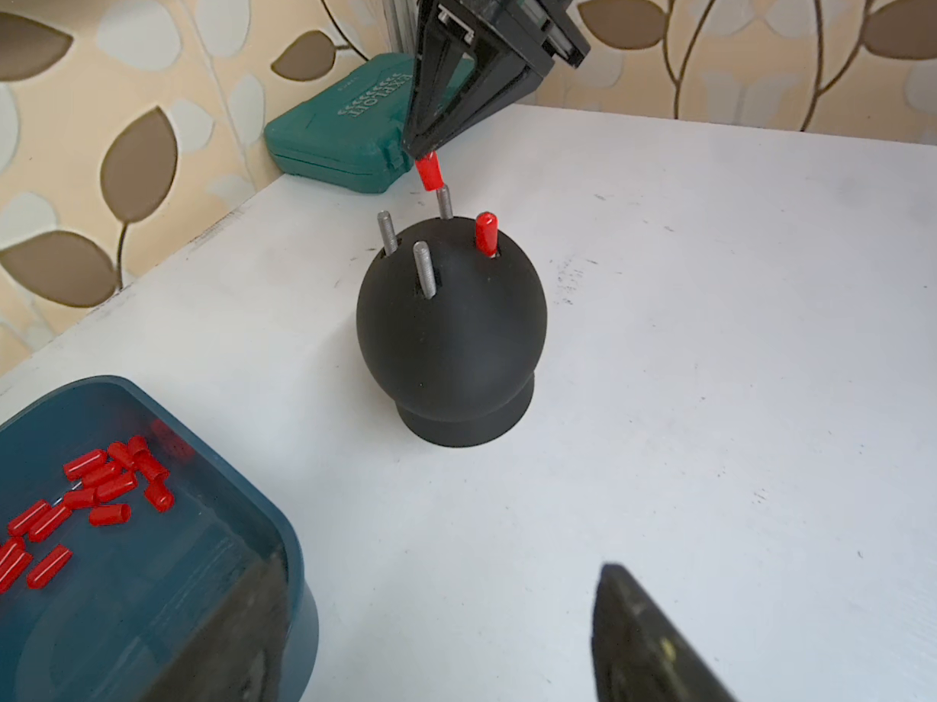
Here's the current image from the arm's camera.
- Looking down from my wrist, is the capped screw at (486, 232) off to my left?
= no
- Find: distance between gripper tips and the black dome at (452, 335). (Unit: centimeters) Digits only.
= 17.2
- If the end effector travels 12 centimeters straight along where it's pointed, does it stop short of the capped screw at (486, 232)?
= yes
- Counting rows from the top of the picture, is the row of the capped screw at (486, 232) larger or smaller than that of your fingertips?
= smaller
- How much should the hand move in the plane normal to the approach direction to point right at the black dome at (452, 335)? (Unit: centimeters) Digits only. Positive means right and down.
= 0.7, 4.6
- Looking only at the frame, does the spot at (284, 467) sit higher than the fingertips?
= yes
